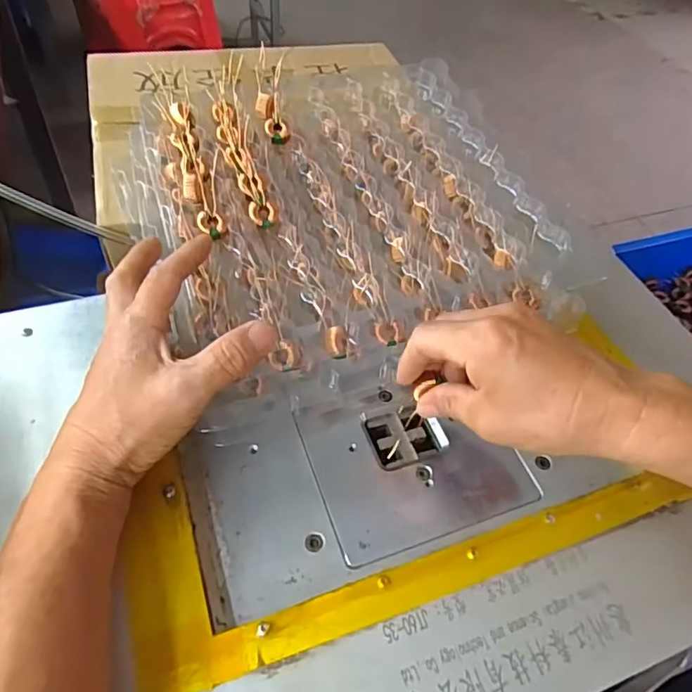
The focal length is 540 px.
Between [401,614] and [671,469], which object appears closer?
[671,469]

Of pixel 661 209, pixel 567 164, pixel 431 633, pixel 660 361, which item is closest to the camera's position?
pixel 431 633

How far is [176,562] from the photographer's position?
297 millimetres

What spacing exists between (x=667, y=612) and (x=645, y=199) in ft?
5.903

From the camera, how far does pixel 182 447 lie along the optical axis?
0.355 metres

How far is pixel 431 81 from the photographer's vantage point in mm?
504

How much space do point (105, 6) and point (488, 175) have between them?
1.394 metres

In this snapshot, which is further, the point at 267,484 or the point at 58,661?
the point at 267,484

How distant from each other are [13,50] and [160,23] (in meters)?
0.415

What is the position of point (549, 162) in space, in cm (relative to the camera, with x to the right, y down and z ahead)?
(76.8, -69.4, 202.0)

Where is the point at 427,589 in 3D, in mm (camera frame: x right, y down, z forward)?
(45, 136, 299)

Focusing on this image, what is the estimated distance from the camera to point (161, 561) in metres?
0.297

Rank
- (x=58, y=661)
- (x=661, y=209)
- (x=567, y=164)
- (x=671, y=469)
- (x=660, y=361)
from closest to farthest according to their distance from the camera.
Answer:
(x=58, y=661) → (x=671, y=469) → (x=660, y=361) → (x=661, y=209) → (x=567, y=164)

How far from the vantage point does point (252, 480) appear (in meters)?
0.345

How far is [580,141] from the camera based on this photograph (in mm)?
2089

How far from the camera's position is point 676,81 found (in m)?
2.203

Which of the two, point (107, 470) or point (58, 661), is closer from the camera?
point (58, 661)

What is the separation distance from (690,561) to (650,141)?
213.8cm

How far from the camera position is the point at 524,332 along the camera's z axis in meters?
0.280

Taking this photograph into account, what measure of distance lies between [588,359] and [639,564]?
0.440ft

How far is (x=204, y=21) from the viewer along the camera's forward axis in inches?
57.87

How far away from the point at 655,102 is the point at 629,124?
0.207m

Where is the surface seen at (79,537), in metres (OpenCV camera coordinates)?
(-0.123, 0.088, 0.247)
